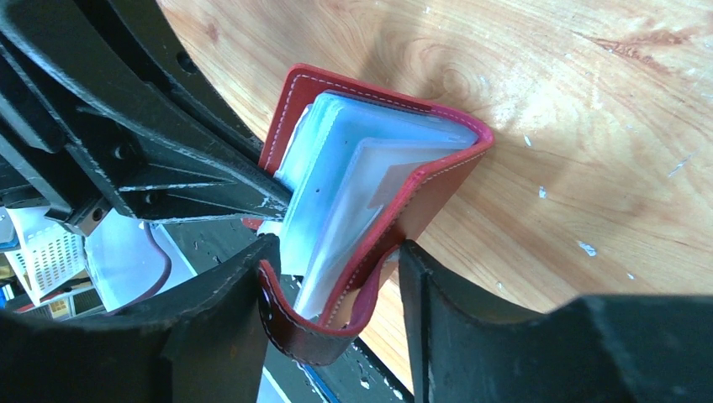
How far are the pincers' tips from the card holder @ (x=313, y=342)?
The fingertips are 4.9 cm from the card holder @ (x=313, y=342).

